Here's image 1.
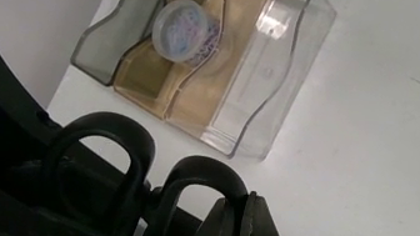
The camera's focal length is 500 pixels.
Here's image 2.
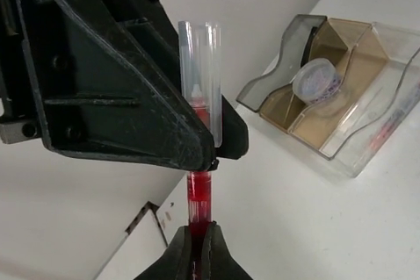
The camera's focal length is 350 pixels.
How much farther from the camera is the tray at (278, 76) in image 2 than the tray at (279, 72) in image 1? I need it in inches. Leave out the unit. 3.2
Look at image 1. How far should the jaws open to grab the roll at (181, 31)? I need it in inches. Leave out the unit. 2.6
